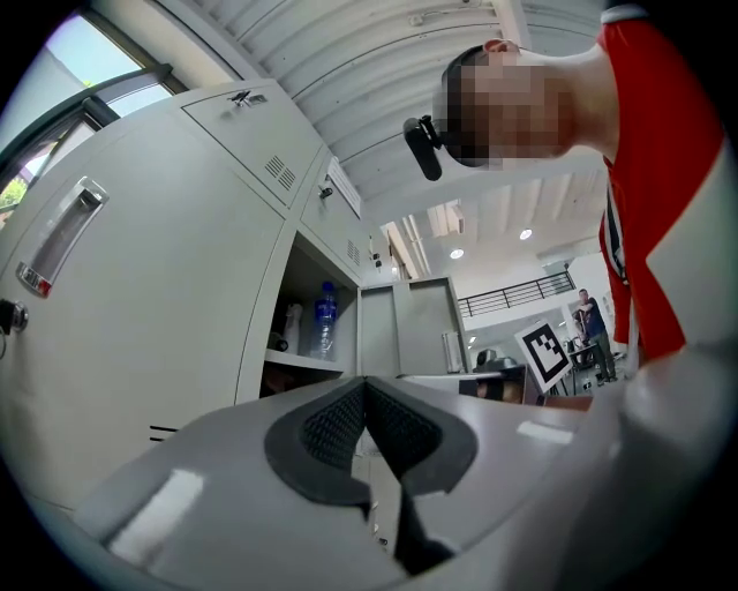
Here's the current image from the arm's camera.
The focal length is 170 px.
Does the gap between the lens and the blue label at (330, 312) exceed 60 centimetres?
No.
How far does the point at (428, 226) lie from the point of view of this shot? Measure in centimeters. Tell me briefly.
Close to 507.0 centimetres.
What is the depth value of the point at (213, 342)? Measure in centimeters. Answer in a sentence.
It's roughly 14.1 centimetres from the lens.
